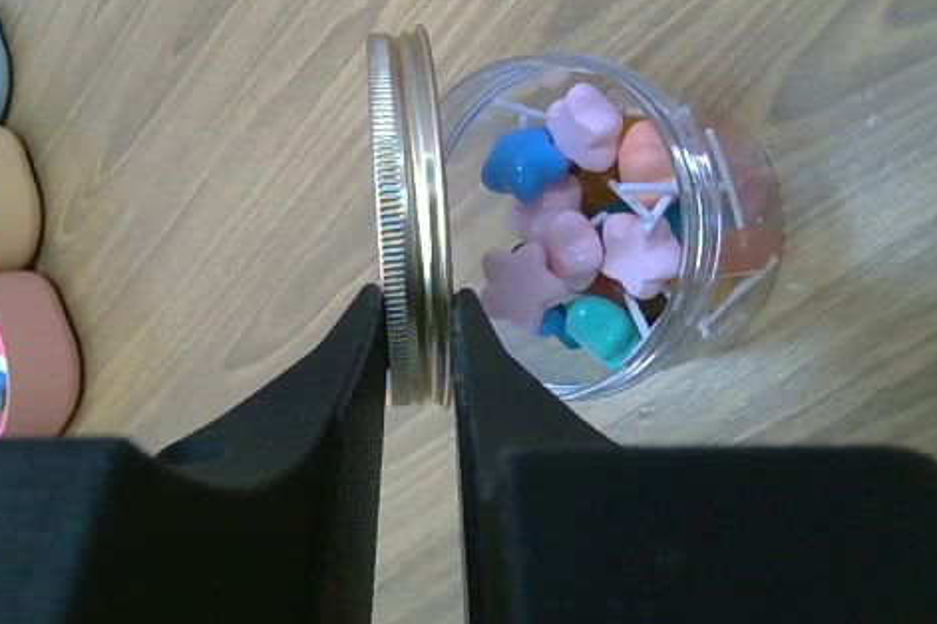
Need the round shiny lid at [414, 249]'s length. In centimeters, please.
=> 6.9cm.
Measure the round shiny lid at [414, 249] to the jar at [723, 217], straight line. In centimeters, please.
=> 8.6cm.
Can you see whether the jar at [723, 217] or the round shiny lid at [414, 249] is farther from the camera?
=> The jar.
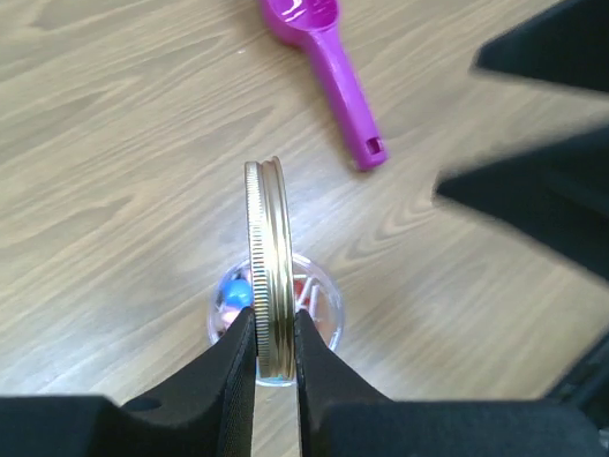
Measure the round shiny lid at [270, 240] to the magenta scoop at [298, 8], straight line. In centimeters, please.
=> 29.6cm.
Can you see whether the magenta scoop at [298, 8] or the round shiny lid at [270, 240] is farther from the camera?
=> The magenta scoop.
